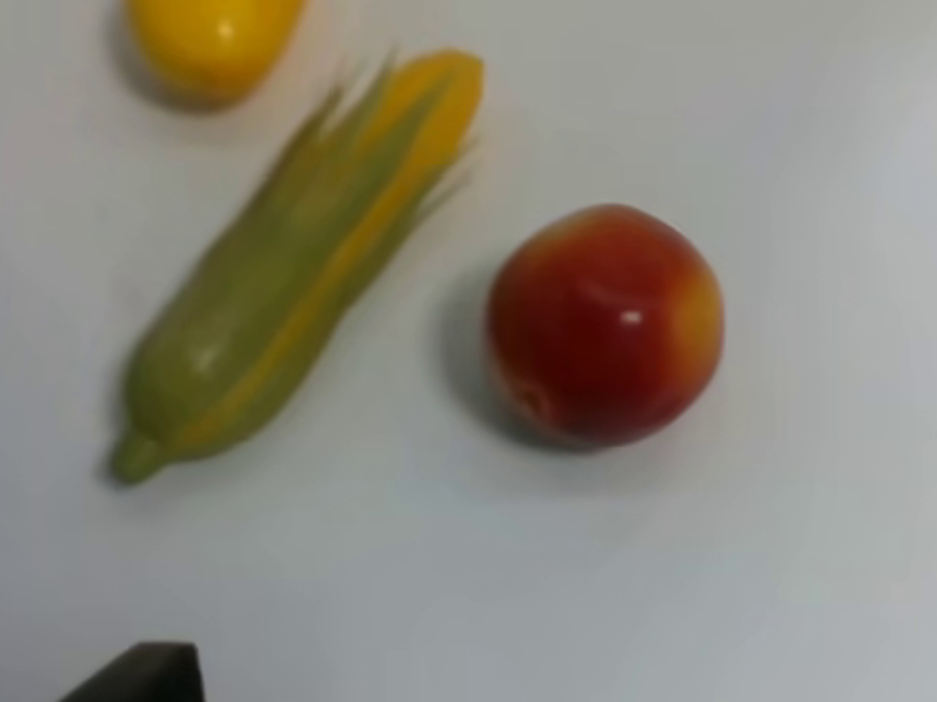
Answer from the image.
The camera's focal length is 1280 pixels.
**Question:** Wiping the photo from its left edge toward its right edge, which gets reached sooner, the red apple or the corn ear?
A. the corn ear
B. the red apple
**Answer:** A. the corn ear

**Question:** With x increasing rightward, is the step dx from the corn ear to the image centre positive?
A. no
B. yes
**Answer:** B. yes

